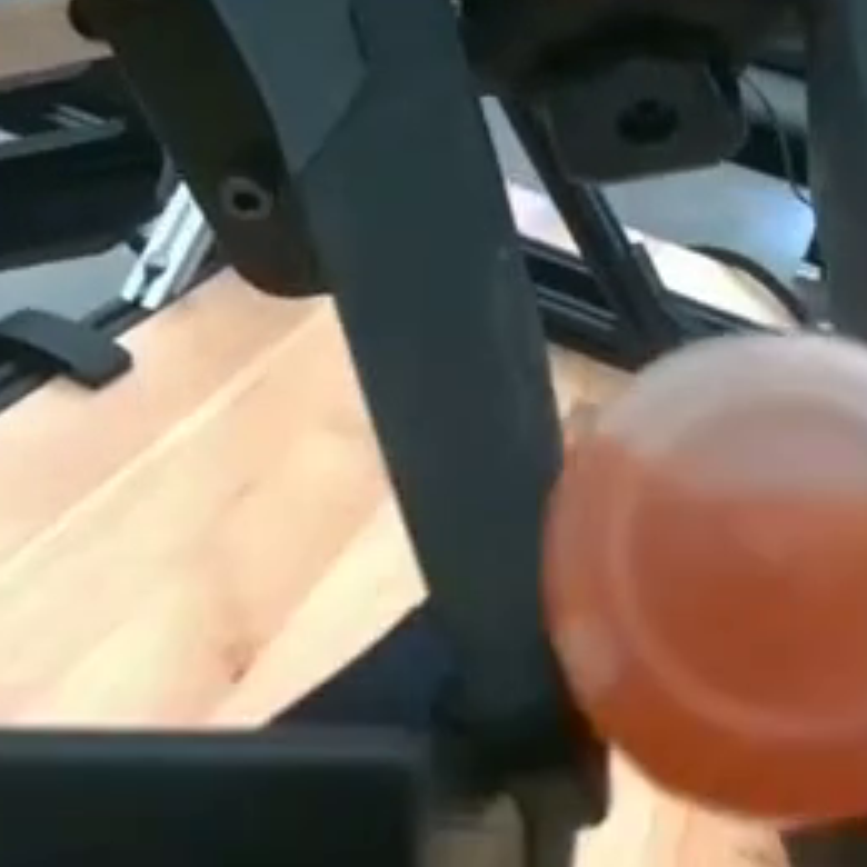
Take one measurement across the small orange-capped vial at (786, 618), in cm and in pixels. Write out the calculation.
Actual size ~ 2.6 cm
Edge pixels: (786, 338), (786, 825)
Size in the image = 825 - 338 = 487 px
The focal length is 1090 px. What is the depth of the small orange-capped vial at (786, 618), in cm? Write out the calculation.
Depth = focal length * actual size / size in the image = 1090 * 2.6 / 487 = 5.8 cm
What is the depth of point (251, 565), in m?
0.392
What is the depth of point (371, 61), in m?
0.069
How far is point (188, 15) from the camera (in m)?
0.088
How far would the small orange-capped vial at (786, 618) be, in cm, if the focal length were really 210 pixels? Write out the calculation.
Depth = focal length * actual size / size in the image = 210 * 2.6 / 487 = 1.1 cm
